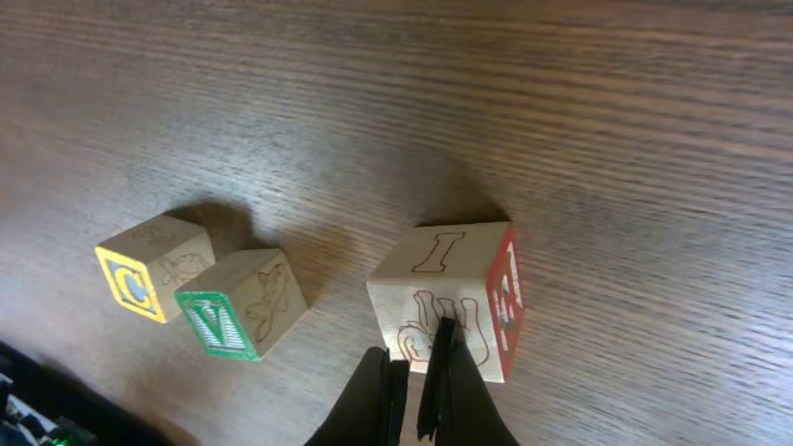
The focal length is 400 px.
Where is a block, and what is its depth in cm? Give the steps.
Location: (157, 254)
Endpoints: (112, 292), (211, 245)
Apparent size = √((211 - 112)² + (292 - 245)²) = 110 px
Actual size ≈ 4.4 cm
Depth = focal length × actual size / apparent size = 400 × 4.4 / 110 = 16.0 cm
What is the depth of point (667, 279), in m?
0.098
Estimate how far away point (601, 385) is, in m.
0.120
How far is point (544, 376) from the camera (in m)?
0.127
